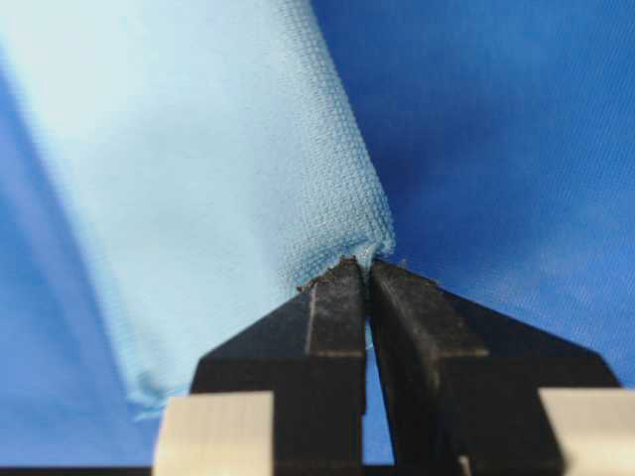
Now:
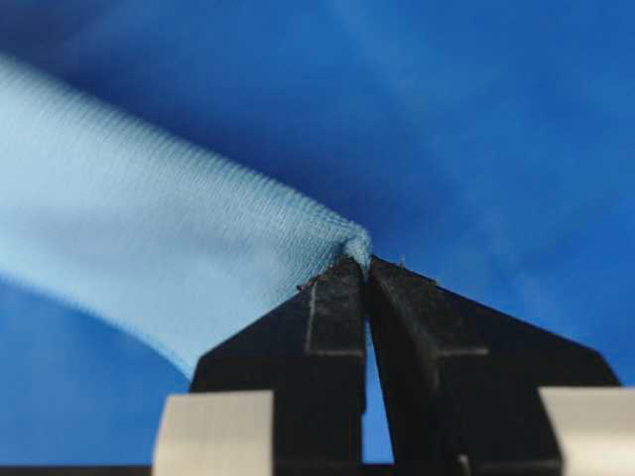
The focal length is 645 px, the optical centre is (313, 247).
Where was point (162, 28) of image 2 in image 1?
out of view
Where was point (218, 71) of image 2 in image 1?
out of view
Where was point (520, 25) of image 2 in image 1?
out of view
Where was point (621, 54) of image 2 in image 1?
out of view
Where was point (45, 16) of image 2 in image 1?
out of view
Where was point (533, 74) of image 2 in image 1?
out of view
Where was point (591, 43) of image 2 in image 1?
out of view
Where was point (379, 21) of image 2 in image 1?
out of view
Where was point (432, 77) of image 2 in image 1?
out of view
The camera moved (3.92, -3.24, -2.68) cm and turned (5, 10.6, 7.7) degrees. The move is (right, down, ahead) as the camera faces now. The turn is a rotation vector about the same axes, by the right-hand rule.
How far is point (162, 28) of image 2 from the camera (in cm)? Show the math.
Same point in image 1: out of view, so can't triangulate
Depth by eye ~ 29.5 cm
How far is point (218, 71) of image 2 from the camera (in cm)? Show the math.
Same point in image 1: out of view, so can't triangulate
Depth by eye ~ 29.5 cm
